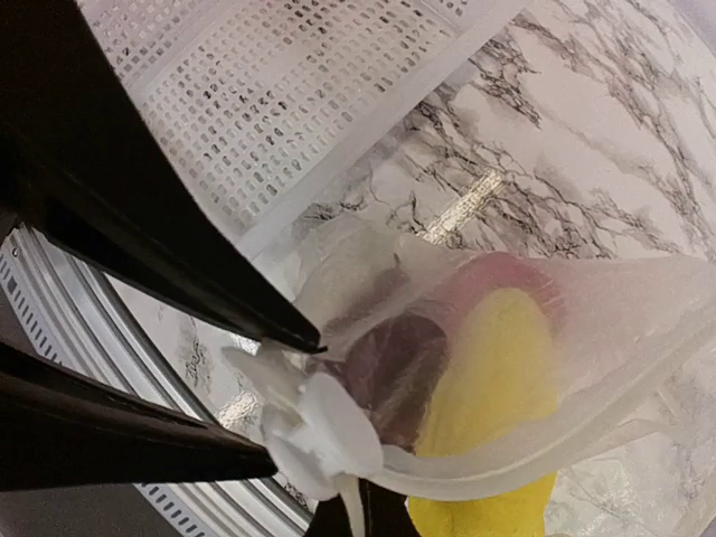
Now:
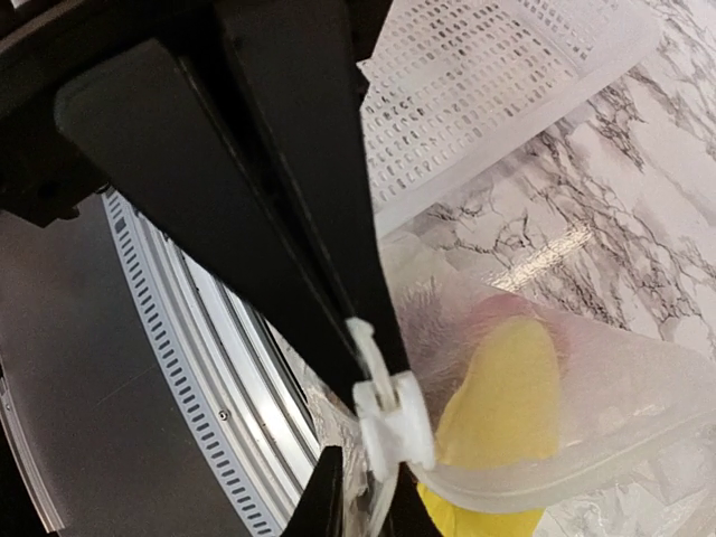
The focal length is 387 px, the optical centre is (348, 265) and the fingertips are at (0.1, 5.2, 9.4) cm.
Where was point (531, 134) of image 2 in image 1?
[409, 108]
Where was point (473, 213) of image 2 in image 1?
[355, 206]
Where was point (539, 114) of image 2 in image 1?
[415, 84]
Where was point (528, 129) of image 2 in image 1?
[404, 103]
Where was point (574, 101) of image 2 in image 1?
[453, 63]
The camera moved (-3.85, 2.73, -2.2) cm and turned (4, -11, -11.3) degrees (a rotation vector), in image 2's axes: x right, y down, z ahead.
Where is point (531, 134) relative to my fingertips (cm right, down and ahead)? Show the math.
Same point in image 1: (409, 108)
Lens distortion: too large to triangulate
Depth by eye ≈ 21.9 cm
Right of the camera ≈ 11.7 cm
Down from the camera ≈ -8.4 cm
From the fingertips = (right, down, depth) - fingertips = (11.7, -8.4, 21.9) - (0.1, 5.2, 9.4) = (11.6, -13.6, 12.5) cm
Between the fingers? no
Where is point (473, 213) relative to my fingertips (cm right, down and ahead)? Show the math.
Same point in image 1: (355, 206)
Lens distortion: too large to triangulate
Depth by eye ≈ 32.1 cm
Right of the camera ≈ 10.8 cm
Down from the camera ≈ -4.6 cm
From the fingertips = (right, down, depth) - fingertips = (10.8, -4.6, 32.1) - (0.1, 5.2, 9.4) = (10.7, -9.8, 22.7) cm
Between the fingers? no
